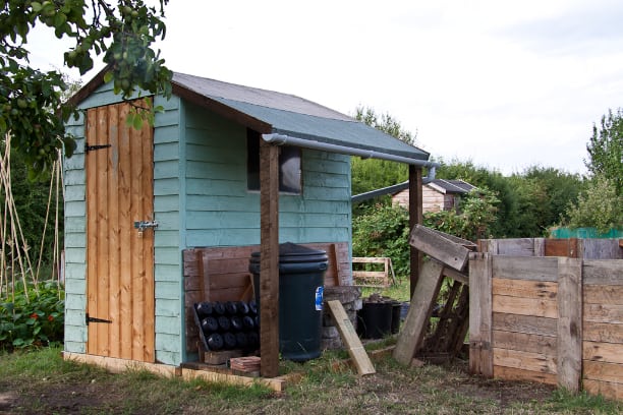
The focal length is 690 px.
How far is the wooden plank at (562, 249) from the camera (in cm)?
730.1
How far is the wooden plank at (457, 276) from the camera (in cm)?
688.7
